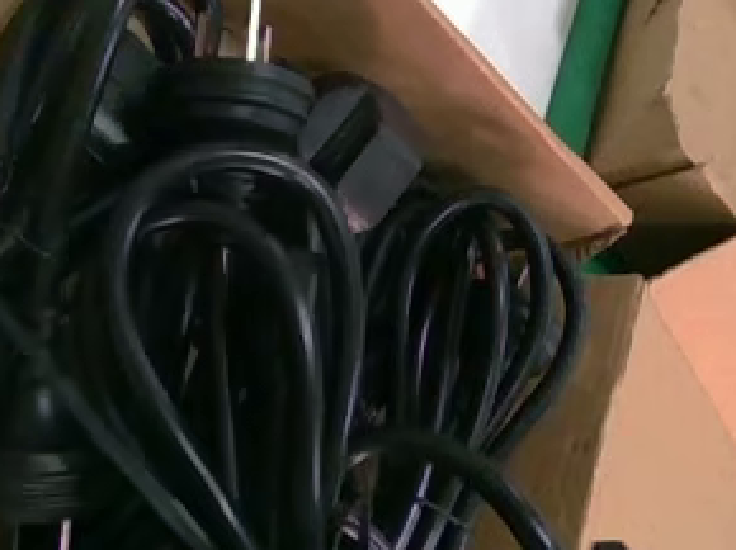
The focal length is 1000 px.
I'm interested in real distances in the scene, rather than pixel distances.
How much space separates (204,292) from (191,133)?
0.127ft

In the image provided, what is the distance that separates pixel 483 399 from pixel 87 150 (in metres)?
0.125

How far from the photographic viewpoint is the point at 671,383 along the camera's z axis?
35.1 cm

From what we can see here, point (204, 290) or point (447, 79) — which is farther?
point (447, 79)

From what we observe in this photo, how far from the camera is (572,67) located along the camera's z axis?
1.308ft

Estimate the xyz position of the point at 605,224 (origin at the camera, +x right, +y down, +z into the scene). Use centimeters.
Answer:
(7.5, -1.7, 32.1)

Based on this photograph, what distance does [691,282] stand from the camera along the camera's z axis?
0.346 metres

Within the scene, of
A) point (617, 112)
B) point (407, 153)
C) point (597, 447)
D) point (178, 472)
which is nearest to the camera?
point (178, 472)

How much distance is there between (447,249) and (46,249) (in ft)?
0.403

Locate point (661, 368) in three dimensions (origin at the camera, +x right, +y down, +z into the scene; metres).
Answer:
(0.098, 0.031, 0.344)

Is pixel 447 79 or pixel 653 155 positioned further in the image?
pixel 653 155

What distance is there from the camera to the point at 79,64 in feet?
0.672

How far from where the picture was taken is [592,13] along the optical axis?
1.351ft

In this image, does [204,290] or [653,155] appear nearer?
[204,290]

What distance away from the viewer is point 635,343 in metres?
0.324

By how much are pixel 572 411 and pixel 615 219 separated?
6.2 cm

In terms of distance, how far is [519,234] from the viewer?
28.4 cm

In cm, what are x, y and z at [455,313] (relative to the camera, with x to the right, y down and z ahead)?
(2.4, 1.0, 28.0)

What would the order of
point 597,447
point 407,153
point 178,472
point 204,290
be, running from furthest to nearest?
point 597,447, point 407,153, point 204,290, point 178,472

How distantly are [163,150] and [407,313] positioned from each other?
88mm

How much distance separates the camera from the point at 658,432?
0.342 metres

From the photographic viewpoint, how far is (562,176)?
30.6cm

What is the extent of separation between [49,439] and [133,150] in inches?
2.60
